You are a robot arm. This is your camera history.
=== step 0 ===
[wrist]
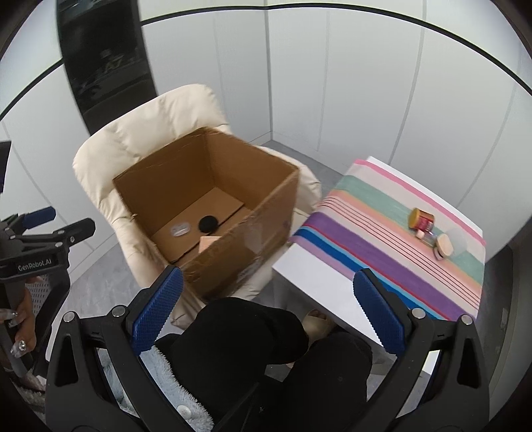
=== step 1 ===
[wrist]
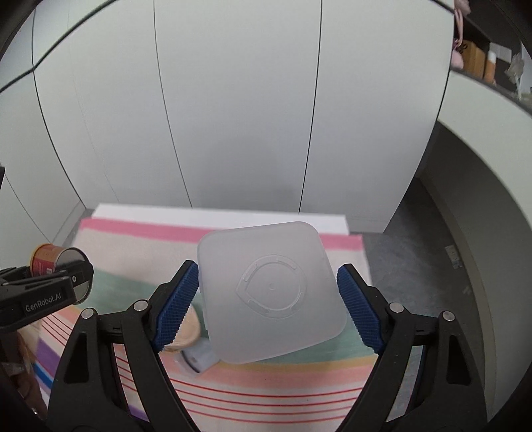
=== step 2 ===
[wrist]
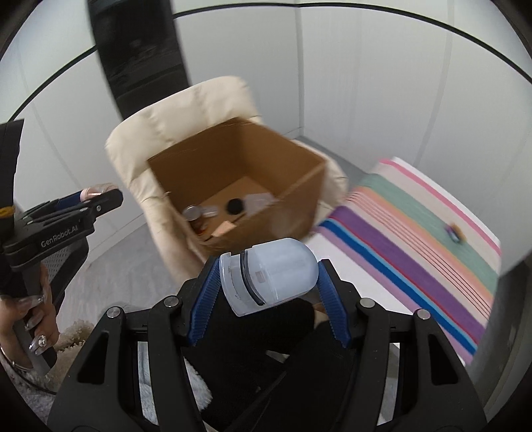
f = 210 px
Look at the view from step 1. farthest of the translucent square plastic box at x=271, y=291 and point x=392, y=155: Point x=392, y=155
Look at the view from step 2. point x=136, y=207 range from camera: 100cm
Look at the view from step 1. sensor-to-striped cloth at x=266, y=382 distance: 17cm
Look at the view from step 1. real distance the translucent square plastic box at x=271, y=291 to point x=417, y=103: 68cm
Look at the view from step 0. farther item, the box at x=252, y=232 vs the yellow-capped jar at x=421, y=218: The yellow-capped jar
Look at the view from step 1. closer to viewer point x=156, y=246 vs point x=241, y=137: Point x=156, y=246
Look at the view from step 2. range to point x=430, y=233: 41cm
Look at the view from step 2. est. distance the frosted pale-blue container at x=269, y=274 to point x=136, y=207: 116cm
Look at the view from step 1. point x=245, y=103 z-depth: 53cm
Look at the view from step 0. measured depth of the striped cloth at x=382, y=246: 43cm
